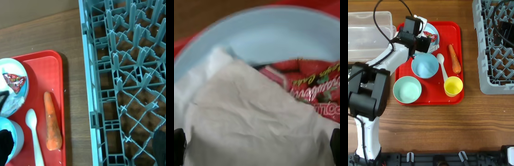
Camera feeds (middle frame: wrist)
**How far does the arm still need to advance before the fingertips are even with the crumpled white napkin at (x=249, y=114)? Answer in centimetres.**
1.0cm.

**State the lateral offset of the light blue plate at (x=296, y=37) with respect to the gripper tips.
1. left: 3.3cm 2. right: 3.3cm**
2

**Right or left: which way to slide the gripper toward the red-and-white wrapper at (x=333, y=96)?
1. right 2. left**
1

